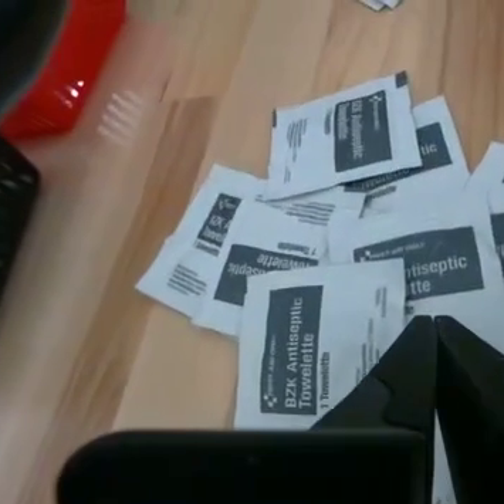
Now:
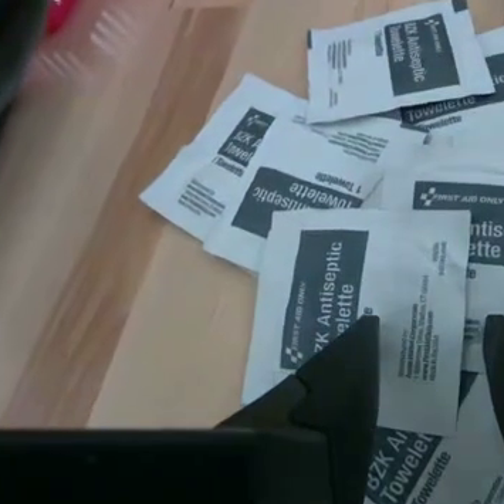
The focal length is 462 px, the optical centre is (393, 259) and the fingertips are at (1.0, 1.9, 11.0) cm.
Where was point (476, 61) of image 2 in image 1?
[408, 135]
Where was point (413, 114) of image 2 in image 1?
[355, 185]
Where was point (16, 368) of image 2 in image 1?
[42, 425]
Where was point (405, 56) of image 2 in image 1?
[348, 134]
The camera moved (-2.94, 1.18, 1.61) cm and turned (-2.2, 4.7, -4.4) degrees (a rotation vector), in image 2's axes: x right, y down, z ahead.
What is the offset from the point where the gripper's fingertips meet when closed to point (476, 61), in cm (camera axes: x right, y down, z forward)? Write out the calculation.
Match in image 1: (408, 135)
Lens distortion: small
With the camera's turn undone = (408, 135) rotated by (2.2, -4.7, 4.4) degrees = (380, 116)
Shift in x = 380 - 476 = -96 px
Pixels from centre = 380 - 393 = -13 px
Depth = (focal length * move right - pixels from centre * move ahead) / shift = (462 * (-2.94) - (-13) * 1.61) / (-96) = (-1358.28 - (-20.93)) / (-96) = -1337.35 / (-96) = 13.9 cm
Right of the camera = (x - centre x) * depth / focal length = (476 - 393) * 13.9 / 462 = 2.5 cm
Down from the camera = (y - centre y) * depth / focal length = (61 - 259) * 13.9 / 462 = -6.0 cm
Offset = (right, down, depth) - fingertips = (2.5, -6.0, 13.9) - (1.0, 1.9, 11.0) = (1.5, -7.9, 2.9) cm
Is that point where the fingertips would close? no
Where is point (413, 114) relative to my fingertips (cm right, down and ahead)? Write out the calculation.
Match in image 1: (355, 185)
Lens distortion: small
With the camera's turn undone = (355, 185) rotated by (2.2, -4.7, 4.4) degrees = (323, 162)
Shift in x = 323 - 413 = -90 px
Pixels from centre = 323 - 393 = -70 px
Depth = (focal length * move right - pixels from centre * move ahead) / shift = (462 * (-2.94) - (-70) * 1.61) / (-90) = (-1358.28 - (-112.7)) / (-90) = -1245.58 / (-90) = 13.8 cm
Right of the camera = (x - centre x) * depth / focal length = (413 - 393) * 13.8 / 462 = 0.6 cm
Down from the camera = (y - centre y) * depth / focal length = (114 - 259) * 13.8 / 462 = -4.3 cm
Offset = (right, down, depth) - fingertips = (0.6, -4.3, 13.8) - (1.0, 1.9, 11.0) = (-0.4, -6.2, 2.8) cm
Is that point where the fingertips would close? no
